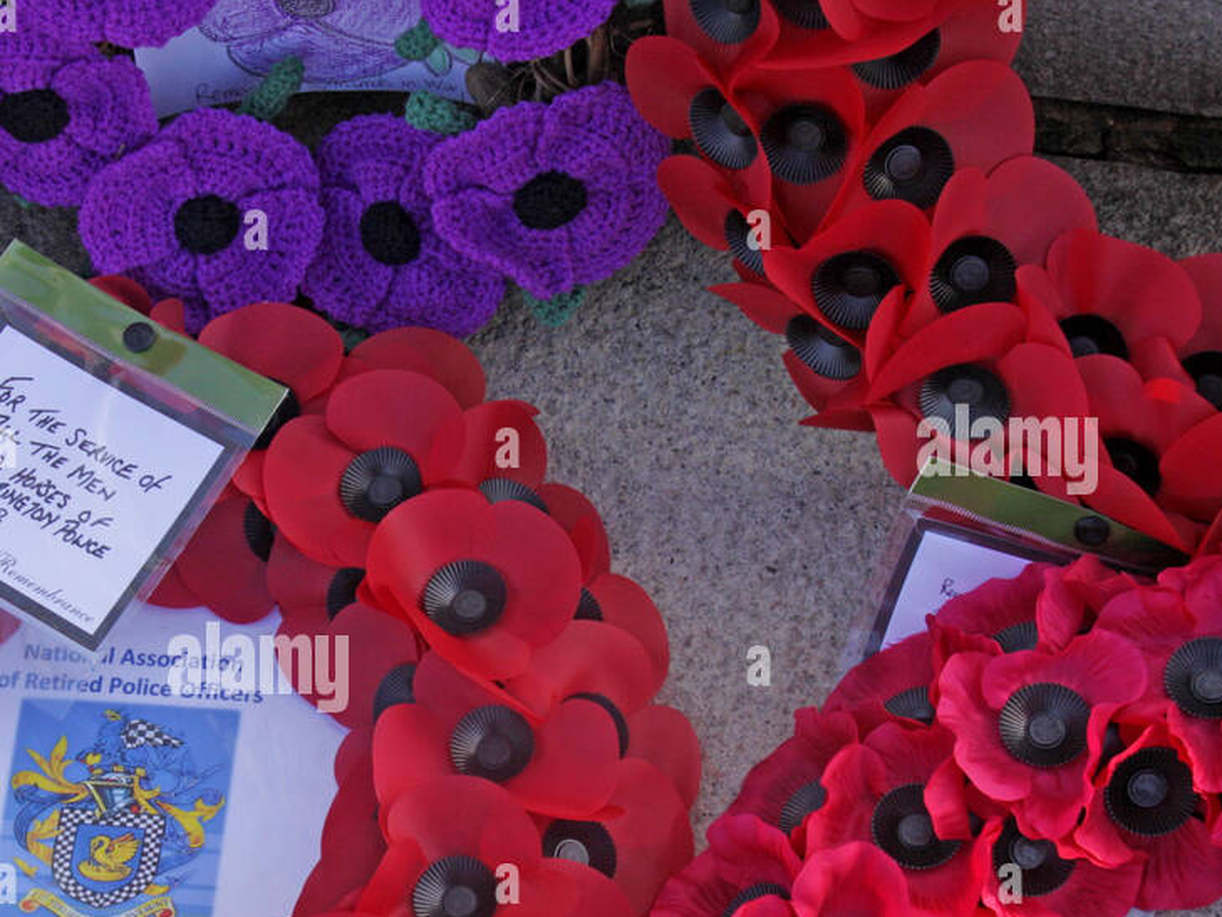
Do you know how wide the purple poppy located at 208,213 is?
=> 0.094 meters.
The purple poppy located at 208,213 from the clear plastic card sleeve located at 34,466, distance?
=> 0.122 meters.
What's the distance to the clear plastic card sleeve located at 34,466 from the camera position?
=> 1.149 meters.
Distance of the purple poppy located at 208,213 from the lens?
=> 1.169 meters.
